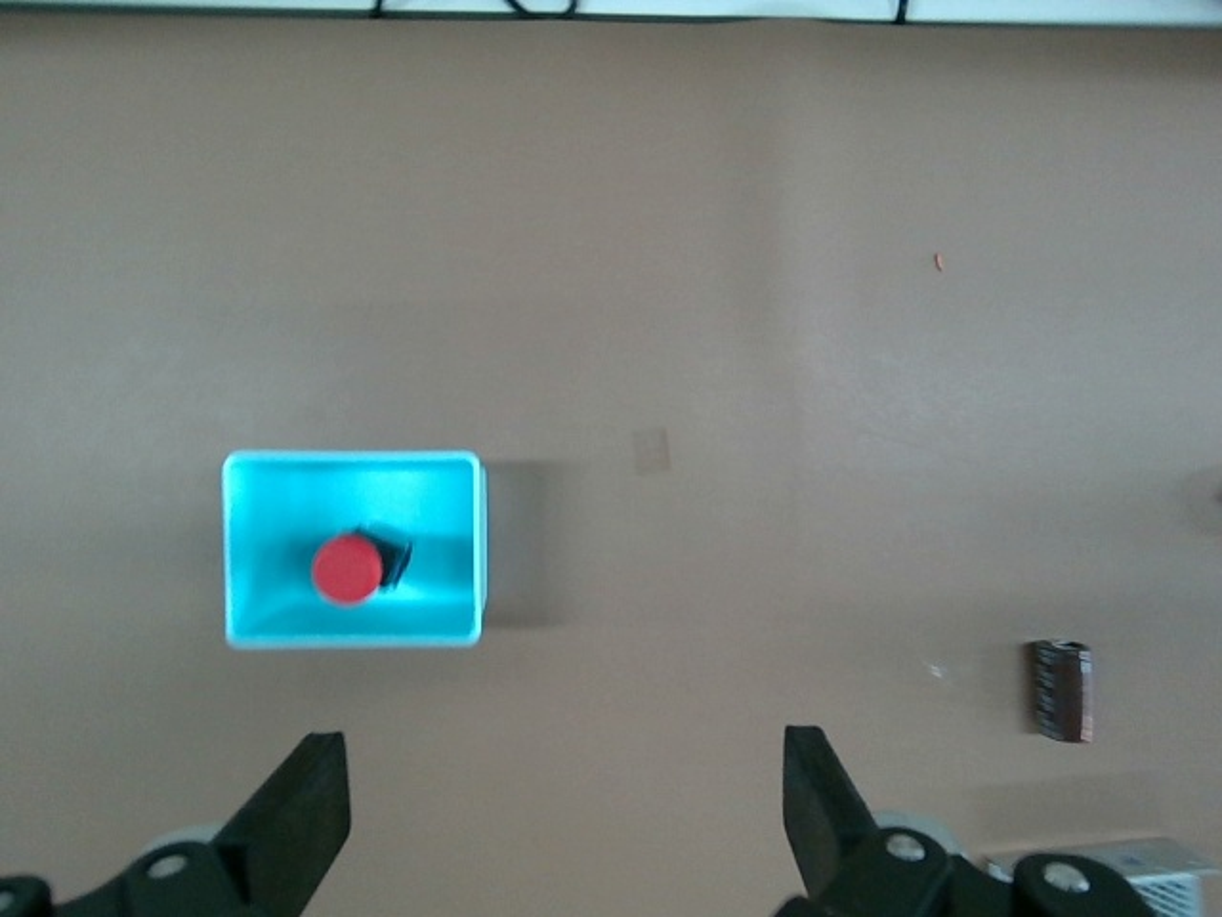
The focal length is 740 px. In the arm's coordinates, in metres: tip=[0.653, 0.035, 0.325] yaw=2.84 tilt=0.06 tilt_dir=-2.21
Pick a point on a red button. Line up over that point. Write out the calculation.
Red button: at (346, 572)
Going straight down, the gripper lands at: (593, 544)
Offset right in the image ≈ -0.135 m
Offset up in the image ≈ -0.001 m
Image right, in the arm's axes = (cos(yaw), sin(yaw)) = (cos(2.84), sin(2.84)) = (-0.955, 0.297)
Image up, in the arm's axes = (-sin(yaw), cos(yaw)) = (-0.297, -0.955)
Move = offset right × image right + offset up × image up = -0.135 × (-0.955, 0.297) + (-0.001) × (-0.297, -0.955) = (0.129, -0.039) m
New position = tip + move = (0.653, 0.035) + (0.129, -0.039) = (0.782, -0.004) m
Length of the move = √(0.129² + (-0.039)²) = 0.135 m
Lined up before the move (within 0.02 m)? 0.135 ≥ 0.02, so no
